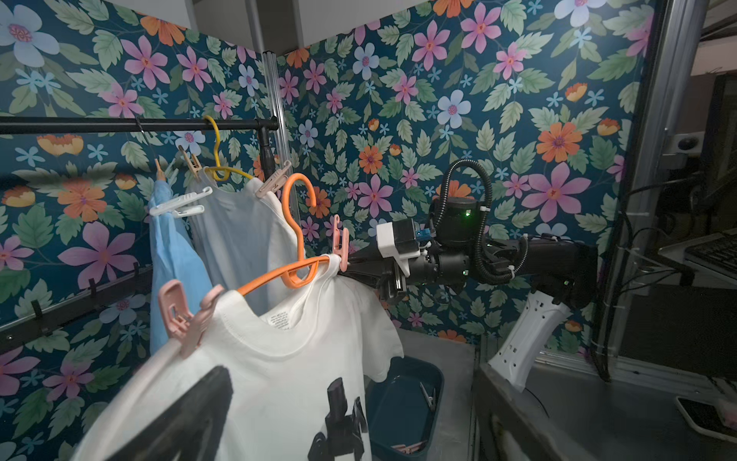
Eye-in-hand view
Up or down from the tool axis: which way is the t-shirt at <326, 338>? Down
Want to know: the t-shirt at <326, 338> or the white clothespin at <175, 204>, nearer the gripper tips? The t-shirt
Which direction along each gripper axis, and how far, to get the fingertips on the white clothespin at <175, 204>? 23.1 cm to the left, then 3.1 cm down, then 24.9 cm forward
